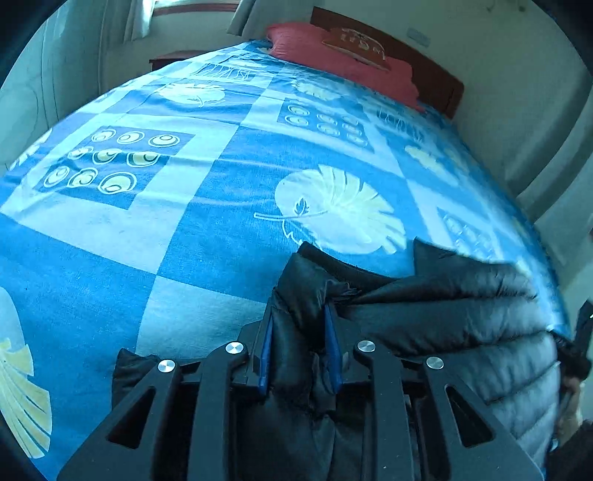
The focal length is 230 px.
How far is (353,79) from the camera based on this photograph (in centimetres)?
78.1

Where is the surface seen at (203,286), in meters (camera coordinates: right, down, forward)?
(-0.055, 0.023, 0.123)

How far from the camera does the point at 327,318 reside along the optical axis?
102 millimetres

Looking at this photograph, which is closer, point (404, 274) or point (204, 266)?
point (204, 266)

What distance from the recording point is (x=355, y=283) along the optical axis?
14.3 centimetres

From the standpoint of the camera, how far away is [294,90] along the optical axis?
420 mm

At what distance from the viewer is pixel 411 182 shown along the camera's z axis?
0.306 metres

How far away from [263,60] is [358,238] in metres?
0.824

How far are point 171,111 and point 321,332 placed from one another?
0.327 metres

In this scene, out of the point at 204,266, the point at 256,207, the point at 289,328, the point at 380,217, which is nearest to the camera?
the point at 289,328

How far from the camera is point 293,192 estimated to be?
201 millimetres

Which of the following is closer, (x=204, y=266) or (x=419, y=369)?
(x=419, y=369)

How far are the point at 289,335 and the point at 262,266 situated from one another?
55 millimetres

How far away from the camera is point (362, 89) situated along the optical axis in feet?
2.373

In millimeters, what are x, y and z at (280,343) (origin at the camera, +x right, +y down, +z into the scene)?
(-8, 44, 97)

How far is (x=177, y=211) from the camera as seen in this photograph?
0.148m

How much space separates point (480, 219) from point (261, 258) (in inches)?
17.16
